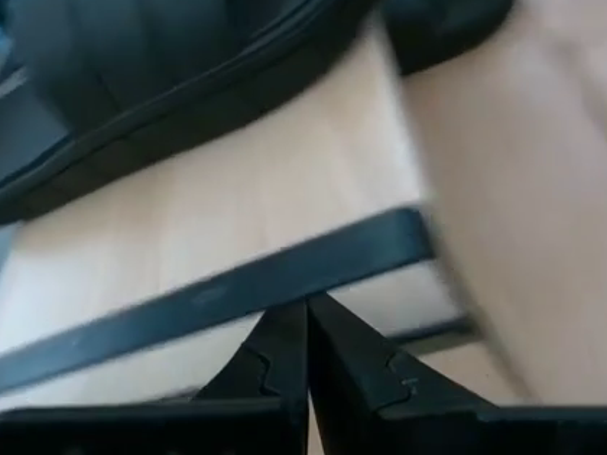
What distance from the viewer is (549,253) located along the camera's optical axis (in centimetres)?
24.5

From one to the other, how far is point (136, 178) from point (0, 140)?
0.087 meters

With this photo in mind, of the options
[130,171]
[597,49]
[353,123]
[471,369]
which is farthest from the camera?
[597,49]

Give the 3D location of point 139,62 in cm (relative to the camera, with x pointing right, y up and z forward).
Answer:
(-5.6, 5.6, 15.3)

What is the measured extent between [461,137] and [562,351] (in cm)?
14.4

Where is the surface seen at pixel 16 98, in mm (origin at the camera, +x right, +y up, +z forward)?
(-158, 71, 242)

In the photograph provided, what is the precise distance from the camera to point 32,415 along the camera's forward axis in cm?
3.3

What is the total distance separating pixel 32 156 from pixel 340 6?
143 mm

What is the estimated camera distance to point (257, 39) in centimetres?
15.1

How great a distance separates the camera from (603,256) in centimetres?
23.3

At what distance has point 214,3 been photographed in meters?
0.144

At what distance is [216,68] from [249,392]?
0.121 metres

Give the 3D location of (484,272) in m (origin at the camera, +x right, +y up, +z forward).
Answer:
(0.094, -0.023, 0.255)

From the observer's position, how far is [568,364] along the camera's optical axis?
0.217 m

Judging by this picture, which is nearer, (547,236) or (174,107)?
(174,107)

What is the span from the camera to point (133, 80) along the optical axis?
157 millimetres

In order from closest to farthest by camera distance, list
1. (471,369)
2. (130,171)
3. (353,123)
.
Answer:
(353,123), (130,171), (471,369)

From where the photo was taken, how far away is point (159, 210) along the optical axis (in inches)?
7.08

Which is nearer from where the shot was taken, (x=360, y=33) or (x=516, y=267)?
(x=360, y=33)

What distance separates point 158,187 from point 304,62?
7.7cm

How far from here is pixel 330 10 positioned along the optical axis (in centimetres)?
15.1

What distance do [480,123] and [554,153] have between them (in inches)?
1.97
